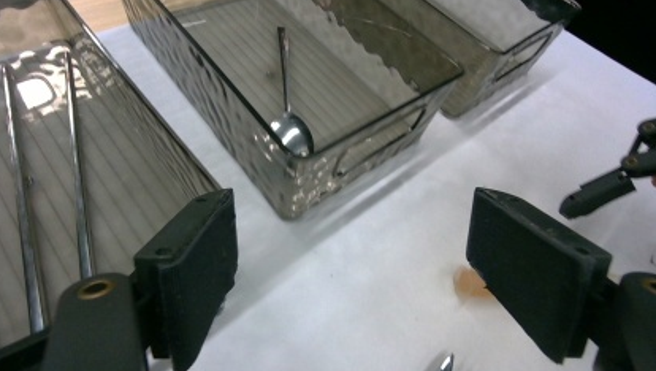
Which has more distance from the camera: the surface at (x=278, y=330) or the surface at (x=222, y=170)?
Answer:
surface at (x=222, y=170)
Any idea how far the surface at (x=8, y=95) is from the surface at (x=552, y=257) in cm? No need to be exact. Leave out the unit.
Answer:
35
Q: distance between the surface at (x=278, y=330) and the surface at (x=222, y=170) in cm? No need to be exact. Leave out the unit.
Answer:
12
